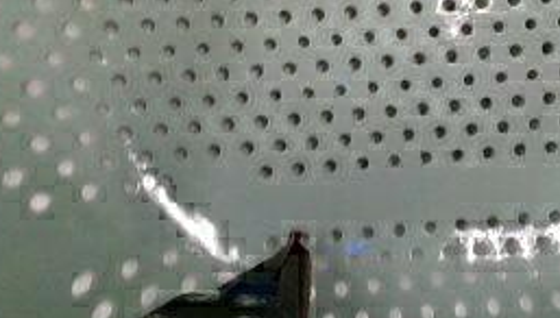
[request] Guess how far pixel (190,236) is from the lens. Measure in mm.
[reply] Approximately 180 mm.
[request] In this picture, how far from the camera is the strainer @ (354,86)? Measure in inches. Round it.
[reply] Roughly 7 in.
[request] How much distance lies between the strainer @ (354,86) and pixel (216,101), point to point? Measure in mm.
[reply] Approximately 36 mm.
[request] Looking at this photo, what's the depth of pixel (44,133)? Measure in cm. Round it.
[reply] Close to 18 cm.
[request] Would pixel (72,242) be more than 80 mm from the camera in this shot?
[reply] Yes
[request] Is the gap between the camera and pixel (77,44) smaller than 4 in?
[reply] No
